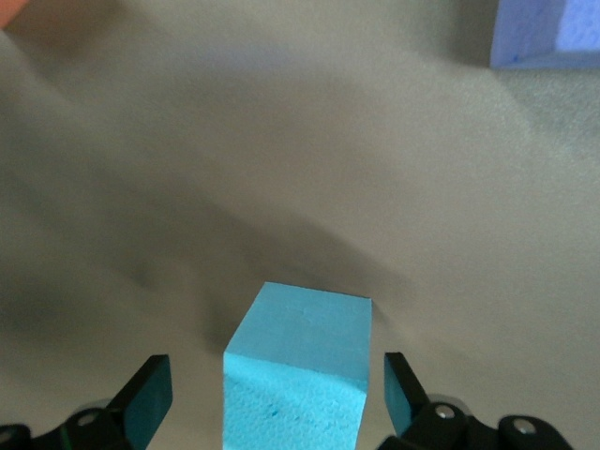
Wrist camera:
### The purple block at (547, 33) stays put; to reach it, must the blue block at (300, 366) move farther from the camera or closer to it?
closer

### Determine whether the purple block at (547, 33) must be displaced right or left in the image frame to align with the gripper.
left

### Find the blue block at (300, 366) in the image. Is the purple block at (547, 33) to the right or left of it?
right

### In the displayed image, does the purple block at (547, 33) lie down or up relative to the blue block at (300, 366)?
up

